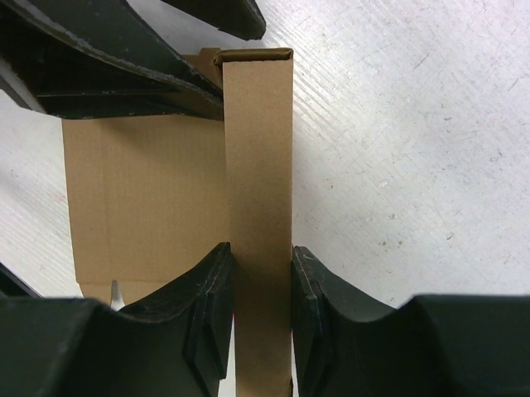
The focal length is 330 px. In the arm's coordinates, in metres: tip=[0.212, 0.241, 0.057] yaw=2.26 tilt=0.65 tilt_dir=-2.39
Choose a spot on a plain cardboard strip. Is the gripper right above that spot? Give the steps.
Plain cardboard strip: at (258, 87)
Spot straight below the gripper: (256, 238)
Gap right in the picture ≈ 0.002 m
Gap up in the picture ≈ 0.064 m
Picture right, in the arm's axes = (cos(yaw), sin(yaw)) = (cos(2.26), sin(2.26)) = (-0.636, 0.772)
Picture up, in the arm's axes = (-sin(yaw), cos(yaw)) = (-0.772, -0.636)
Move = gap right × picture right + gap up × picture up = 0.002 × (-0.636, 0.772) + 0.064 × (-0.772, -0.636) = (-0.051, -0.039) m
Goal = tip + move = (0.212, 0.241) + (-0.051, -0.039) = (0.161, 0.202) m
Distance to move = √((-0.051)² + (-0.039)²) = 0.064 m
Lined up (within 0.02 m)? 0.064 ≥ 0.02, so no
